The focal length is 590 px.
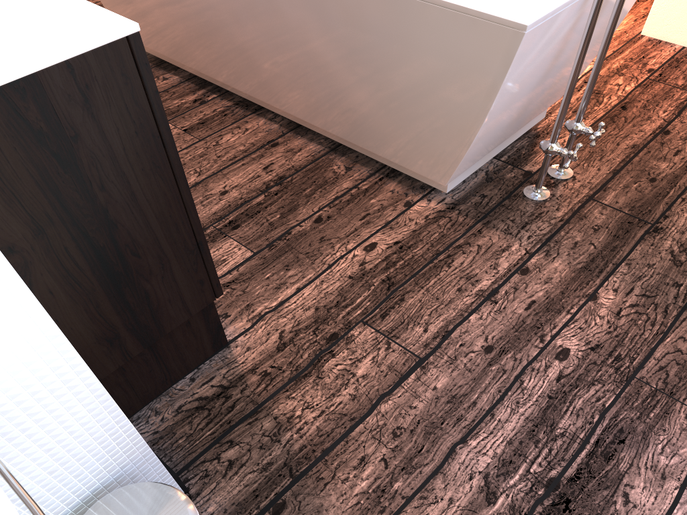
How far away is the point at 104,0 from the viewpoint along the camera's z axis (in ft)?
8.39

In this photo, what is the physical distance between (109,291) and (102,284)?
0.03m

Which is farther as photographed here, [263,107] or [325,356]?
[263,107]

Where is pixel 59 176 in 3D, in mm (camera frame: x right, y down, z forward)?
(-441, -162, 923)

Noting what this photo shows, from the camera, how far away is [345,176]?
81.7 inches

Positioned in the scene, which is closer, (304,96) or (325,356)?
(325,356)

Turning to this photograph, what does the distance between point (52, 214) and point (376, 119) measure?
1151mm

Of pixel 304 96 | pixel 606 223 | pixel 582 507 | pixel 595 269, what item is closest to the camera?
pixel 582 507

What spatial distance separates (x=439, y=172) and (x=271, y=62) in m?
0.71

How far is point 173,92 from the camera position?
2.51 metres

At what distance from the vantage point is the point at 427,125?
173cm

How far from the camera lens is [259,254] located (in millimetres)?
1816

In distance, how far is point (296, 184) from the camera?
6.73ft

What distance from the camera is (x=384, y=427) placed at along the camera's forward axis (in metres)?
1.42

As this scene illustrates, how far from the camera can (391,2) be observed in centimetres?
153

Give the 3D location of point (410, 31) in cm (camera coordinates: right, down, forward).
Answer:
(18, -65, 155)

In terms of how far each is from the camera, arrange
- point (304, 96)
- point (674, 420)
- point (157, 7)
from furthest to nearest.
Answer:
1. point (157, 7)
2. point (304, 96)
3. point (674, 420)

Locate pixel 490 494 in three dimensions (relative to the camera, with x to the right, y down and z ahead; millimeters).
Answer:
(324, 470, 1309)

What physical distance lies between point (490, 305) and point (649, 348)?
41 cm

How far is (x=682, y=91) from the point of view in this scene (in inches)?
95.1

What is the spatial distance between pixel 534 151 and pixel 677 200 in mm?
498

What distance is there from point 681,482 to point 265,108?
1.90 metres

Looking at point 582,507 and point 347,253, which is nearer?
point 582,507
